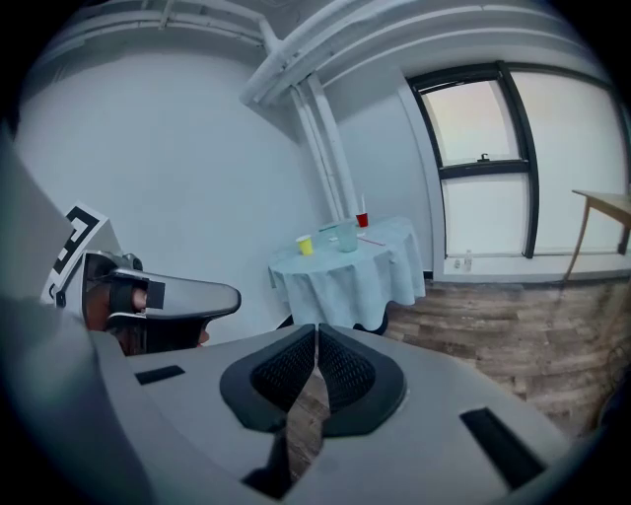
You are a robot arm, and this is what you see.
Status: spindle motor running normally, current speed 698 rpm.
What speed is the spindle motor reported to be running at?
The spindle motor is reported to be running at 698 rpm.
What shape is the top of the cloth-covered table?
Round
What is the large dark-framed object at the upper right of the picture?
It is a window with pale, bright panes.
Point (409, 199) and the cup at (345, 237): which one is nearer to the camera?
the cup at (345, 237)
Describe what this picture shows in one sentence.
A wide-angle view from a gripper shows a room with pale walls, overhead pipes, a wood-look floor, and a small table covered by a light cloth with a few colourful items on it.
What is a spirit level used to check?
A spirit level is used to check whether a surface is perfectly horizontal or vertical.
